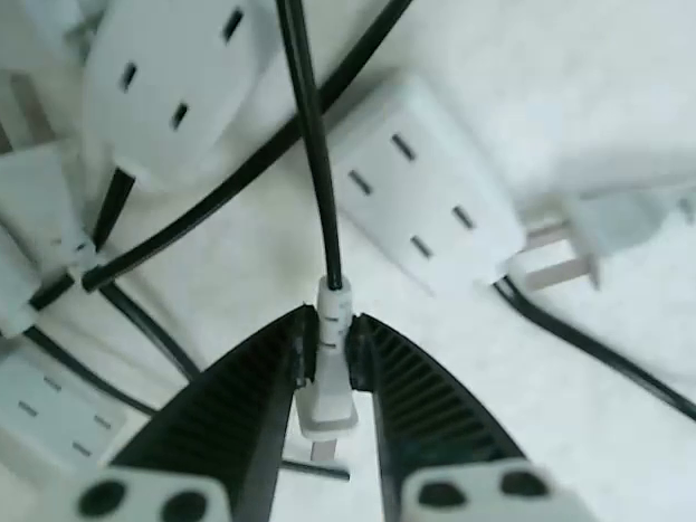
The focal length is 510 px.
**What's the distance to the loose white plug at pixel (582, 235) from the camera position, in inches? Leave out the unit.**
5.4

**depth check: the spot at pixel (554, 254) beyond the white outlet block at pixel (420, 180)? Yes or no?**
yes

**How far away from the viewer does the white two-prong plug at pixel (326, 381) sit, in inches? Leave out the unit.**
5.2

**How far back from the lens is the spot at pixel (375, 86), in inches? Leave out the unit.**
4.8

